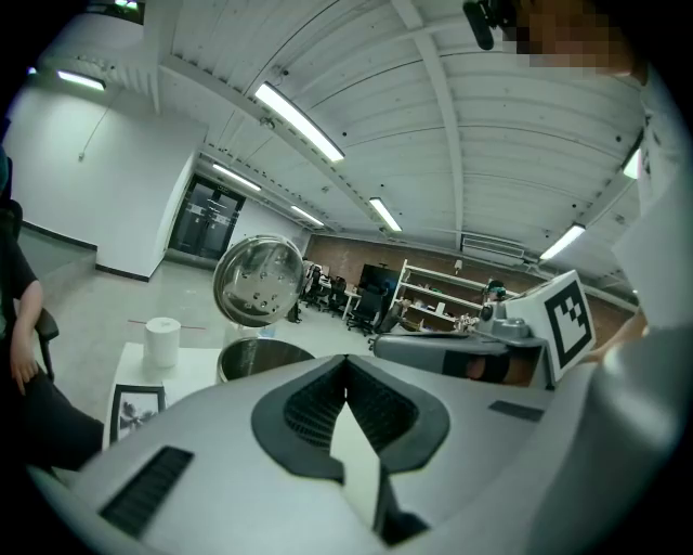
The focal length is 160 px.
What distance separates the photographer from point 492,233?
8.617 feet

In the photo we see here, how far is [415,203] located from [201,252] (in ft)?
18.705

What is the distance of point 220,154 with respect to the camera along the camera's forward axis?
256.4cm

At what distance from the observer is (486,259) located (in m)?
3.206

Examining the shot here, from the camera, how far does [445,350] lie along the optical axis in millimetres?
100

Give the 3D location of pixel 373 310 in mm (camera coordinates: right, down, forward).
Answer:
(657, 771, 3853)

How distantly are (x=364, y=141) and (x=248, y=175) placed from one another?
3030mm

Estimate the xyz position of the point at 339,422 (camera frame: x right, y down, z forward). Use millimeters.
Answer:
(-16, 370, 341)

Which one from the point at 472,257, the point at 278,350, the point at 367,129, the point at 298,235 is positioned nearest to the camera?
the point at 278,350

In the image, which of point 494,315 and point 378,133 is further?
point 378,133

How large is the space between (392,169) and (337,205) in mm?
2192

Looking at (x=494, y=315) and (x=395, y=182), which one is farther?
(x=395, y=182)

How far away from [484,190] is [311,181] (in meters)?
3.270

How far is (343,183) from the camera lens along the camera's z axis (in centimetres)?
292.2

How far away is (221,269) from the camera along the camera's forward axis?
0.485 feet

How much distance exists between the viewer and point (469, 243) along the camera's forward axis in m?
2.934

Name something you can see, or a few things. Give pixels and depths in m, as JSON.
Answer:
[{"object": "lid", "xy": [258, 281], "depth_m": 0.179}]

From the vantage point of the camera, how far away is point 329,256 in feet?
17.809
